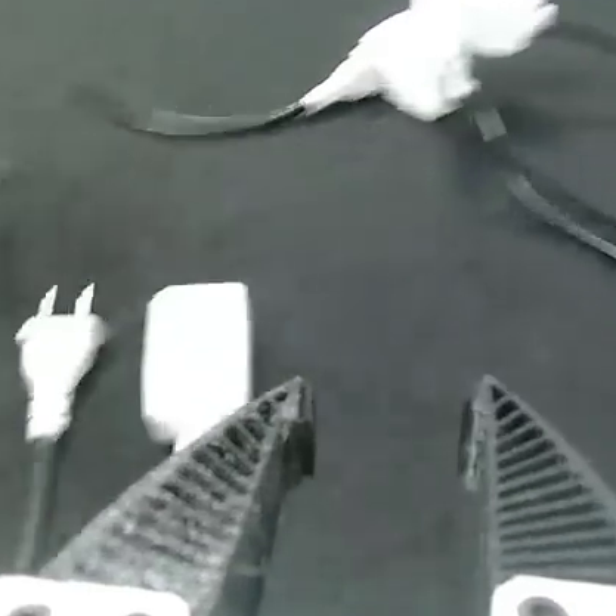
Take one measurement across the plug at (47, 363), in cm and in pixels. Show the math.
Actual size ≈ 2.5 cm
Endpoints: (19, 367), (96, 358)
Apparent size = √((96 - 19)² + (367 - 358)²) = 78 px
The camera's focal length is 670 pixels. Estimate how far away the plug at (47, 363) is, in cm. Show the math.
Distance = focal length · actual size / apparent size = 670 · 2.5 / 78 = 21.5 cm
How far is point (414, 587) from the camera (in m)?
0.185
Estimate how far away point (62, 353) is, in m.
0.224
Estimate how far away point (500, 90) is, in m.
0.319
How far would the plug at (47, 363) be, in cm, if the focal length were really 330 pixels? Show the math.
Distance = focal length · actual size / apparent size = 330 · 2.5 / 78 = 10.6 cm
